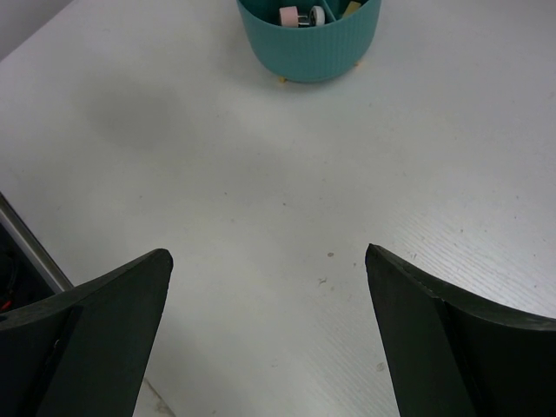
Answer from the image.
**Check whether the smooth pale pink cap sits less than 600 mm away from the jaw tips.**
yes

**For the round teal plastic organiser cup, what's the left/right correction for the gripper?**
right by 42 mm

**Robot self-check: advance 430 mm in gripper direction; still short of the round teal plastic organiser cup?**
no

